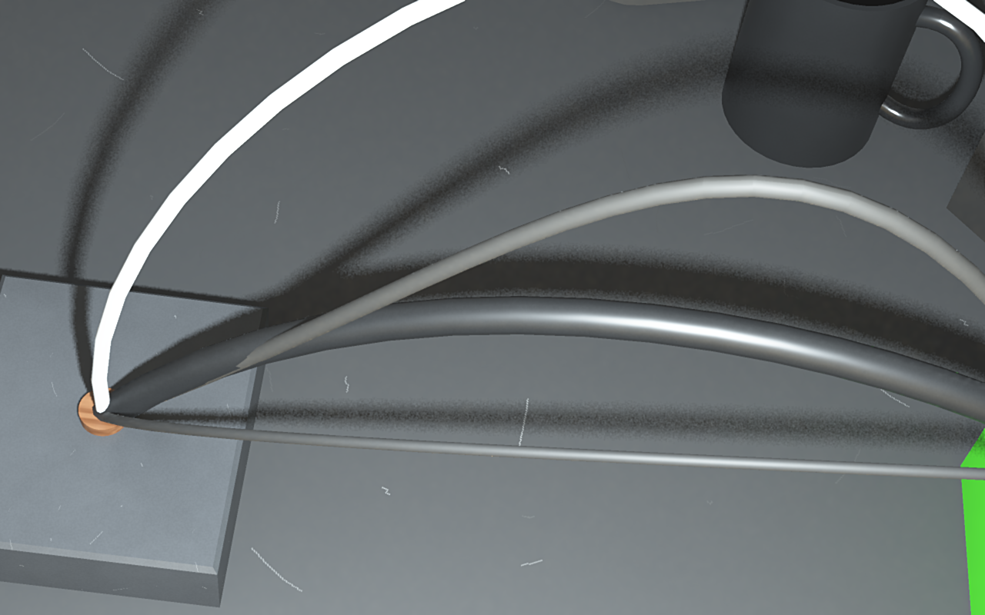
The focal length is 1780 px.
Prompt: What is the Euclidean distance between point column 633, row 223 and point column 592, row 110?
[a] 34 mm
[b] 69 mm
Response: b

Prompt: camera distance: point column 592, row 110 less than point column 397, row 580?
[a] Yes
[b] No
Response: b

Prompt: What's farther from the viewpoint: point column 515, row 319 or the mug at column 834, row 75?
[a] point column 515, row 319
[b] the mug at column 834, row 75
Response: b

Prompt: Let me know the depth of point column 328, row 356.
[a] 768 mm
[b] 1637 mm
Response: a

